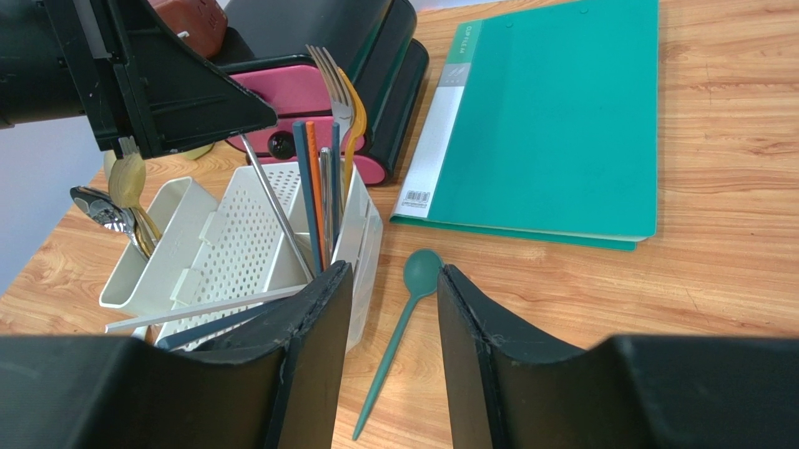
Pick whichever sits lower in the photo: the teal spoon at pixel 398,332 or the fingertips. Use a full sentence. The teal spoon at pixel 398,332 is lower in the photo.
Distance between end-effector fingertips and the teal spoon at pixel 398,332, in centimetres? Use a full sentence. The straight-line distance between the gripper tips and the teal spoon at pixel 398,332 is 23.5 cm.
